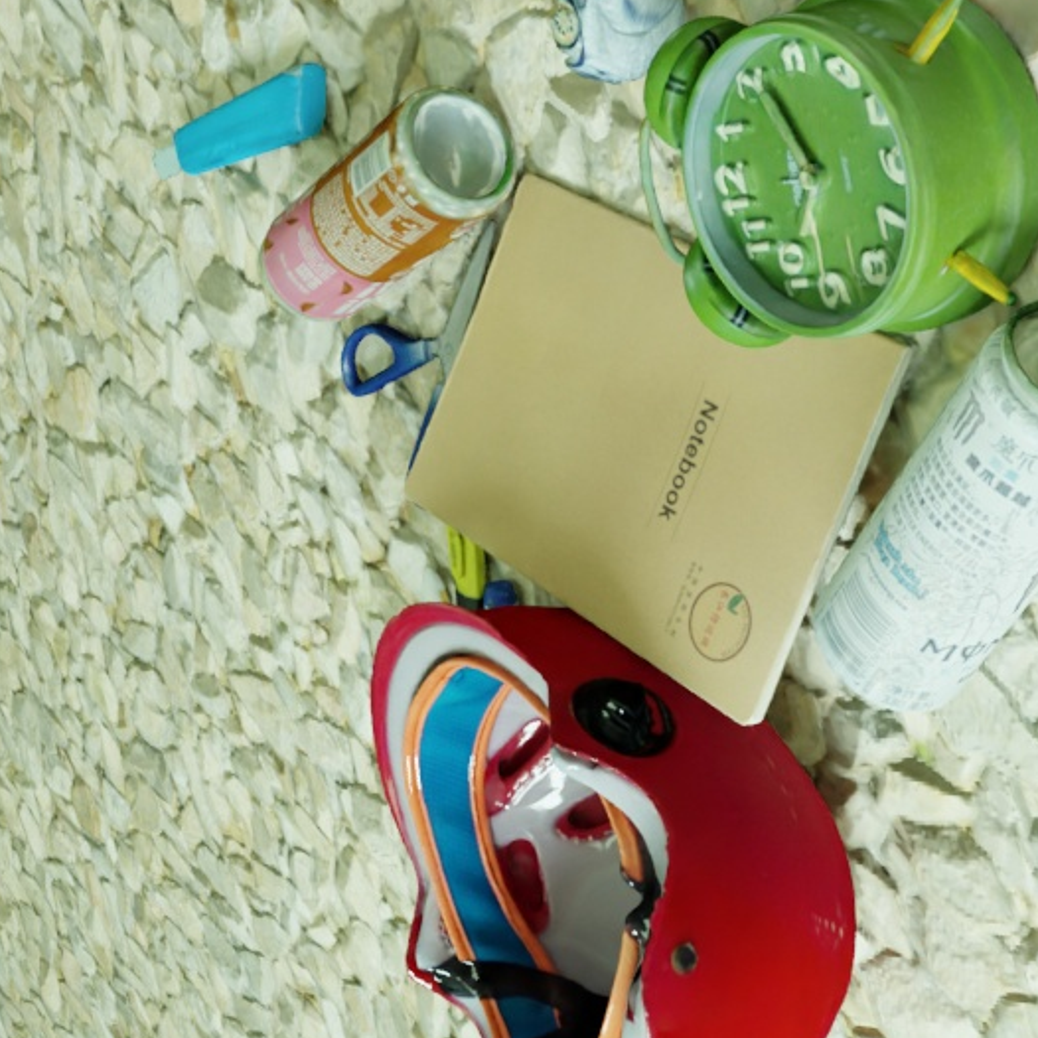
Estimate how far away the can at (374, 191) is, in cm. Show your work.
Endpoints: (269, 289), (500, 115)
Real size ≈ 12.5 cm
Size in the image = √((500 - 269)² + (289 - 115)²) = 289 px
Focal length ≈ 1810 px
Depth = focal length · real size / size in the image = 1810 · 12.5 / 289 = 78.3 cm
